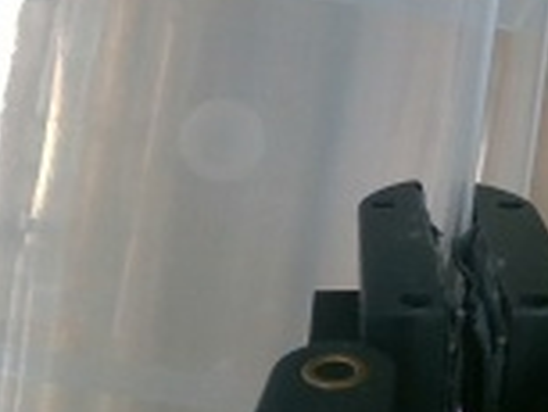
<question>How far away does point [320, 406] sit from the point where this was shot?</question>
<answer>0.071 meters.</answer>
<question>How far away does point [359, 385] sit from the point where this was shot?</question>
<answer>0.074 meters.</answer>
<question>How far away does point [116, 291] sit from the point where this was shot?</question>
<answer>0.206 meters.</answer>
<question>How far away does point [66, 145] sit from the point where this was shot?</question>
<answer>0.211 meters.</answer>
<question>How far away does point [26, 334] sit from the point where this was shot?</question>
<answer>0.203 meters.</answer>
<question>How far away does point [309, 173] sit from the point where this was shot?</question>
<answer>0.205 meters.</answer>
